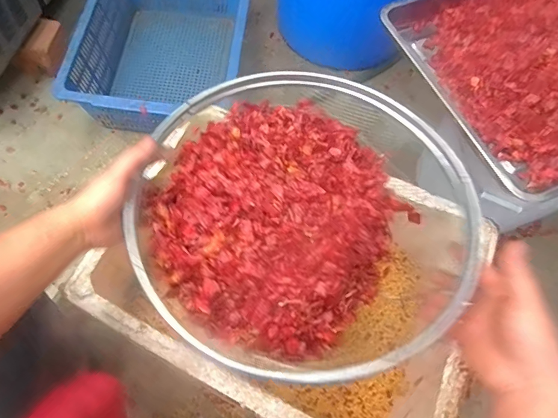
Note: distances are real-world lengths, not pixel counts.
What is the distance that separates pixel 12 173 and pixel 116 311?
692 mm

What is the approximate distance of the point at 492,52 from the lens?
0.700 metres

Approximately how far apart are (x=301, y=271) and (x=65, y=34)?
102.4cm

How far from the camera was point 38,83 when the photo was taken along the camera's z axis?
1.093 metres

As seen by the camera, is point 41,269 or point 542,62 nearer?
point 41,269

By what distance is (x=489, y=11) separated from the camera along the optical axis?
2.427 ft

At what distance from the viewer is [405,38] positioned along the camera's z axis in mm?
734

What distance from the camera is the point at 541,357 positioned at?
37.8 cm

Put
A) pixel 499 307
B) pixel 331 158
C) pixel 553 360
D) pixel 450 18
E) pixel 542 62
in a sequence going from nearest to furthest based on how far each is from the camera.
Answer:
1. pixel 553 360
2. pixel 499 307
3. pixel 331 158
4. pixel 542 62
5. pixel 450 18

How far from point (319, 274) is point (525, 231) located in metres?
0.789

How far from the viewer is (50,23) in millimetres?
1048

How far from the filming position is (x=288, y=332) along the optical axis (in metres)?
0.443

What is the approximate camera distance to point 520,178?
65.0cm

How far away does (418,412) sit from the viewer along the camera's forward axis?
26.04 inches

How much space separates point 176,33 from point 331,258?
3.292 ft

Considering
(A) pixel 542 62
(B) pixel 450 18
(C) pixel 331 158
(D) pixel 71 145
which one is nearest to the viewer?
(C) pixel 331 158

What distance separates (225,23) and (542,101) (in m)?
0.886

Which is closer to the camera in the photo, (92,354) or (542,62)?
(542,62)

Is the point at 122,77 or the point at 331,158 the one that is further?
the point at 122,77

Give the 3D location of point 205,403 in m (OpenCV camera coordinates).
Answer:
(-0.148, 0.383, 0.824)

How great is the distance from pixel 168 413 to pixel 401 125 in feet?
2.261

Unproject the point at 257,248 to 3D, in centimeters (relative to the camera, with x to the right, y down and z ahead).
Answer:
(-2.6, 4.4, 46.7)

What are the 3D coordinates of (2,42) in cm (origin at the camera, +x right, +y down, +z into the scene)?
(-64.9, -39.0, 87.1)
